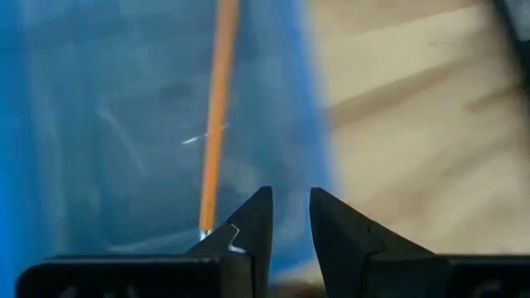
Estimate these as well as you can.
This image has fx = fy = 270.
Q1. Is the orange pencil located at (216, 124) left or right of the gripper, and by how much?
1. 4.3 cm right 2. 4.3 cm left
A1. 2

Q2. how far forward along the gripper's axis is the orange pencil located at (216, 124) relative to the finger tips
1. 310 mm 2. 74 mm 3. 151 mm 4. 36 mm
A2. 2

